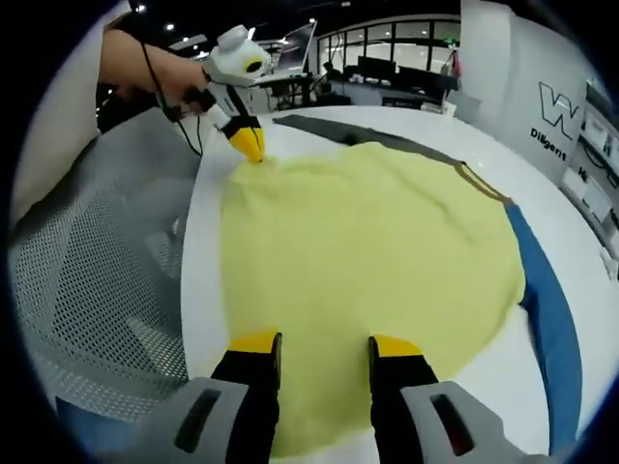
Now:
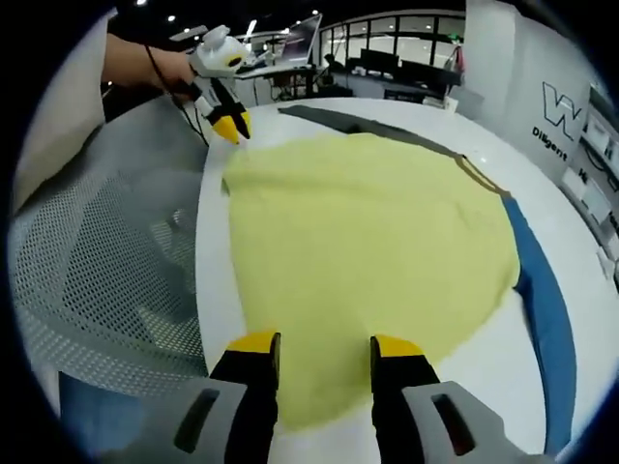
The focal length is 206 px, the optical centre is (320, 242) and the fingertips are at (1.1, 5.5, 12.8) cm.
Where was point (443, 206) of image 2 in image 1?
[444, 215]
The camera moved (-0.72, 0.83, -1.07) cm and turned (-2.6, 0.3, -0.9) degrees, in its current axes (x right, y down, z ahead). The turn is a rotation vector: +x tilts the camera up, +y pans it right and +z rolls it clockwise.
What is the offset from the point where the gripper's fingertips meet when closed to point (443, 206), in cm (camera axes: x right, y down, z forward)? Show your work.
In image 1: (444, 215)
Lens distortion: too large to triangulate
Depth by eye ≈ 21.5 cm
Right of the camera ≈ 14.9 cm
Down from the camera ≈ -4.4 cm
Offset = (right, down, depth) - fingertips = (14.9, -4.4, 21.5) - (1.1, 5.5, 12.8) = (13.8, -9.9, 8.7) cm
Between the fingers? no
